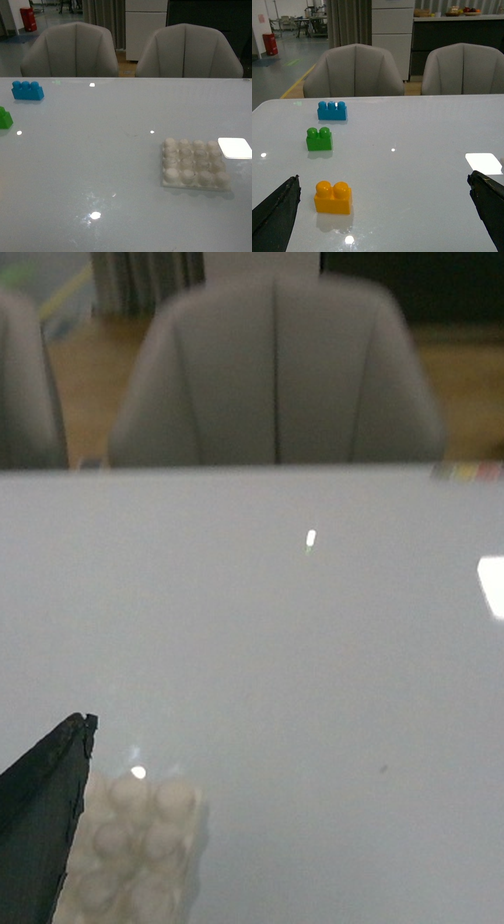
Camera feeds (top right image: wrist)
the yellow block near (x=332, y=197) real width	7 cm
